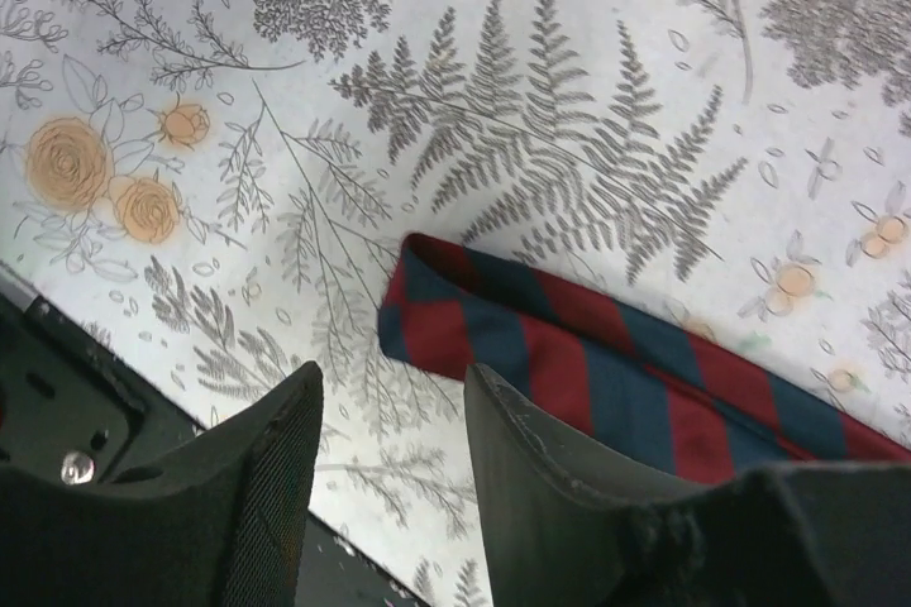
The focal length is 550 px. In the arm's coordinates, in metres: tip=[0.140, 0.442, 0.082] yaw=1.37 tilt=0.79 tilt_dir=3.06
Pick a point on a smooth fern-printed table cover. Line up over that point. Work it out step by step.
Smooth fern-printed table cover: at (189, 154)
Spot straight below the gripper: (416, 343)
Offset right in the image ≈ -0.095 m
Offset up in the image ≈ 0.076 m
Image right, in the arm's axes = (cos(yaw), sin(yaw)) = (cos(1.37), sin(1.37)) = (0.199, 0.980)
Image up, in the arm's axes = (-sin(yaw), cos(yaw)) = (-0.980, 0.199)
Move = offset right × image right + offset up × image up = -0.095 × (0.199, 0.980) + 0.076 × (-0.980, 0.199) = (-0.093, -0.078) m
Goal = tip + move = (0.140, 0.442) + (-0.093, -0.078) = (0.047, 0.364) m
Distance to move = √((-0.093)² + (-0.078)²) = 0.121 m
Already lined up (within 0.02 m)? 0.121 ≥ 0.02, so no
